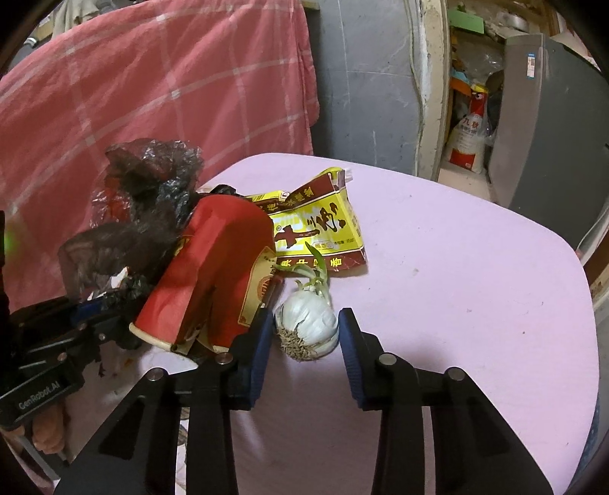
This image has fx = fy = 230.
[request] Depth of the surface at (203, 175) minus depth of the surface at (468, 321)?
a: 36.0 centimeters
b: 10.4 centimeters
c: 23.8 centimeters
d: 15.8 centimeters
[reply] d
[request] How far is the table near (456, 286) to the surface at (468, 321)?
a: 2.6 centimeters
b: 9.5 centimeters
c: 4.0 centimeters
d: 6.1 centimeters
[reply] a
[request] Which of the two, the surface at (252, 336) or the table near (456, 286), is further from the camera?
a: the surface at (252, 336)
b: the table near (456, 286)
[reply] b
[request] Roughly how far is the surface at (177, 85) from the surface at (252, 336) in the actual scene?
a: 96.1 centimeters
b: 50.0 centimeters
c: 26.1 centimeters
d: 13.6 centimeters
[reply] c
